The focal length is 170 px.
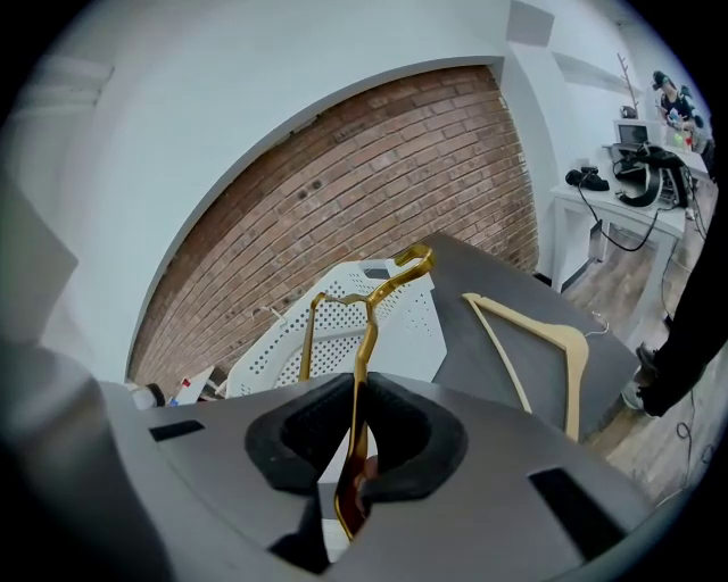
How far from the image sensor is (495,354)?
26.0 centimetres

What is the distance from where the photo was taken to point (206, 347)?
0.98 metres

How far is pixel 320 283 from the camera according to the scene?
1.294 ft

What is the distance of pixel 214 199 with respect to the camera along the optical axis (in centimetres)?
54.3

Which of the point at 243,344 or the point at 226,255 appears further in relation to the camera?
the point at 243,344

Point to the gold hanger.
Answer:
(365, 344)

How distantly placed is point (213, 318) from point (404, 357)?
1.19 meters

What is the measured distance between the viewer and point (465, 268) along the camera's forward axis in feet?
1.55

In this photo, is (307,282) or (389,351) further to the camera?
(307,282)

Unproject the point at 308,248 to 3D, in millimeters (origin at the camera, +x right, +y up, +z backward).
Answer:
(-236, 182, -748)

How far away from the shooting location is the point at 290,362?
356 mm

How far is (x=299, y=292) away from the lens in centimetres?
84.8

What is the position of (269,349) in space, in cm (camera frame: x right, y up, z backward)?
(-19.6, -13.1, -33.1)

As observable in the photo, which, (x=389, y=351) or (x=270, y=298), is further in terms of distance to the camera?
(x=270, y=298)

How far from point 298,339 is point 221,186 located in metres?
0.67

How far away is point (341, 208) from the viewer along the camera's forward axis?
683 millimetres

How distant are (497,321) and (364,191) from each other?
2.132 ft

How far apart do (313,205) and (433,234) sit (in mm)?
558
